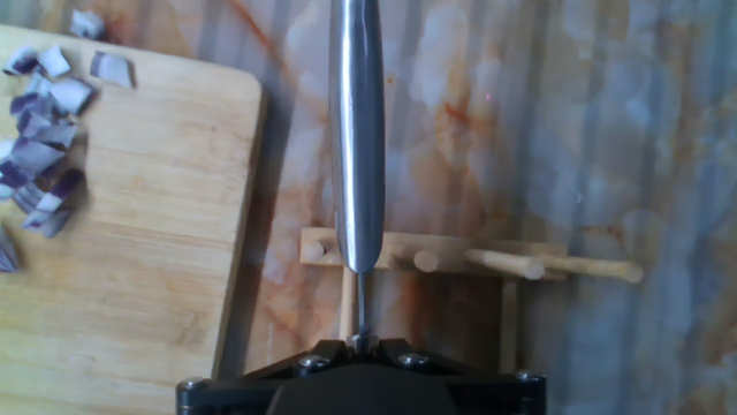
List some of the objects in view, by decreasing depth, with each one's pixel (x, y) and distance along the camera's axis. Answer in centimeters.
- chopped red onion piece: [84, 24]; 29.6 cm
- chopped red onion piece: [113, 68]; 28.3 cm
- chopped red onion piece: [38, 83]; 28.2 cm
- wooden cutting board: [107, 315]; 28.2 cm
- chopped red onion piece: [74, 95]; 28.1 cm
- chopped red onion piece: [53, 61]; 28.1 cm
- chopped red onion piece: [50, 225]; 27.8 cm
- chopped red onion piece: [71, 179]; 27.8 cm
- chopped red onion piece: [8, 255]; 27.7 cm
- chopped red onion piece: [60, 134]; 27.7 cm
- chopped red onion piece: [6, 146]; 27.7 cm
- chopped red onion piece: [23, 60]; 27.7 cm
- chopped red onion piece: [19, 104]; 27.6 cm
- chopped red onion piece: [6, 191]; 27.2 cm
- chopped red onion piece: [30, 123]; 27.1 cm
- chopped red onion piece: [27, 197]; 27.1 cm
- chopped red onion piece: [13, 176]; 26.9 cm
- chopped red onion piece: [32, 157]; 26.9 cm
- wooden peg rack: [514, 262]; 22.4 cm

